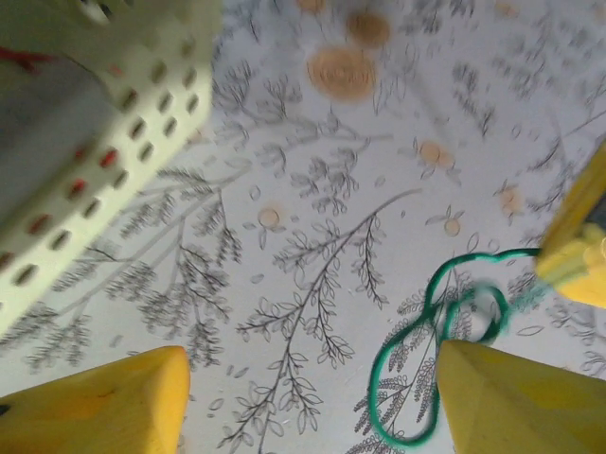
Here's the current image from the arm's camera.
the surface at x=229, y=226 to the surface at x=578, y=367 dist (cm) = 16.9
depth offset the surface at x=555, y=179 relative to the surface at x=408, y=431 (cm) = 5.7
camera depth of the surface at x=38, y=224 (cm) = 11.1
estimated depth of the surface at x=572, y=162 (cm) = 20.8
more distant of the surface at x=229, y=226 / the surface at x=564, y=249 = surface at x=229, y=226
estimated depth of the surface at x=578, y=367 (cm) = 16.5
